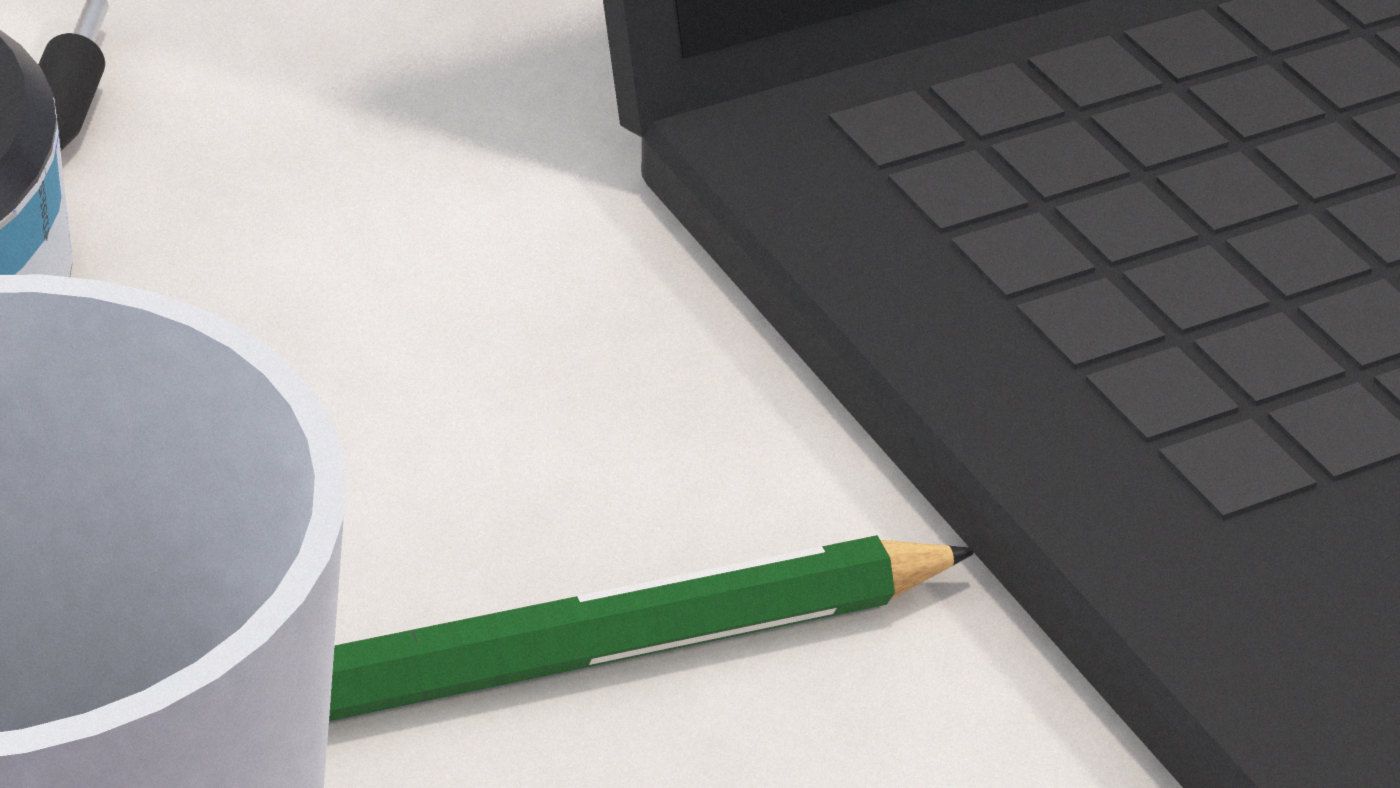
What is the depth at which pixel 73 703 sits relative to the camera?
38.0 centimetres

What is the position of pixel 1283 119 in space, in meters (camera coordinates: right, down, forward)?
(0.094, -0.044, 0.558)

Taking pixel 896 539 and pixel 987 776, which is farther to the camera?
pixel 896 539

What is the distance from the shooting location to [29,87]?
0.52 meters

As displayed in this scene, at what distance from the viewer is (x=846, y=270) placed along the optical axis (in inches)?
20.65

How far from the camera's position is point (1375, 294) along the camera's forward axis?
0.52 m

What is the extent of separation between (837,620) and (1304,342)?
0.09 metres

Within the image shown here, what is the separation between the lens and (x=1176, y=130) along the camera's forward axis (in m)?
0.56

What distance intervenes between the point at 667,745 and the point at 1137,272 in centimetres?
11.6

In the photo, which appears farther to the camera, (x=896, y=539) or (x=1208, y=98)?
(x=1208, y=98)

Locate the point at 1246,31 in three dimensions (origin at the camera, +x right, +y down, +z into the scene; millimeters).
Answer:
(92, -61, 579)

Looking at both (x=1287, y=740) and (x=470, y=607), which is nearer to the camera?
(x=1287, y=740)

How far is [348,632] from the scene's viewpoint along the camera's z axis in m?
0.48

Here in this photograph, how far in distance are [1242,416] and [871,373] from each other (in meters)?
0.05

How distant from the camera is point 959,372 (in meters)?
0.51

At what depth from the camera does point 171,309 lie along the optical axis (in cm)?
34.9
